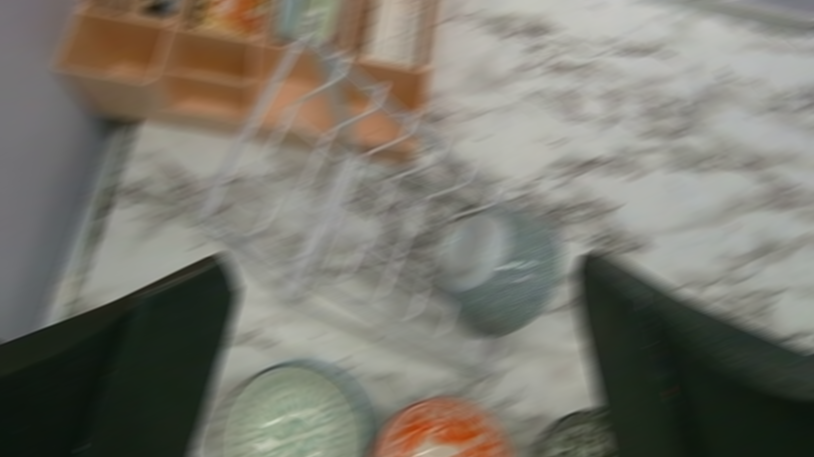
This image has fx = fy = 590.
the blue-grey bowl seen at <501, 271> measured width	95 mm
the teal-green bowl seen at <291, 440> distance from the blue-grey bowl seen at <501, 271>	231 mm
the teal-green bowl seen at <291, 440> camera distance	495 mm
